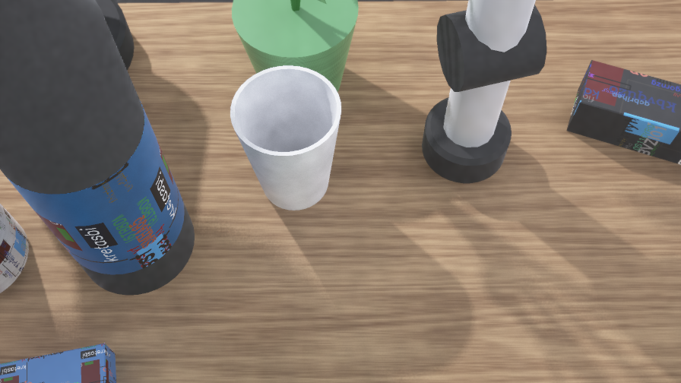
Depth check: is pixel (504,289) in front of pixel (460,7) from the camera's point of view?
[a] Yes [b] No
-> [a]
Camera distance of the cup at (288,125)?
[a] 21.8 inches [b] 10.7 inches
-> [a]
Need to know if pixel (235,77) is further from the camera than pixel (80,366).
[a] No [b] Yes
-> [b]
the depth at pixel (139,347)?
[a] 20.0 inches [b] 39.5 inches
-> [a]
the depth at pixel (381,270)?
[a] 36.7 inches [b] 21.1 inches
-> [b]
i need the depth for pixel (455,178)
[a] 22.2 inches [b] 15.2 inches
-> [a]
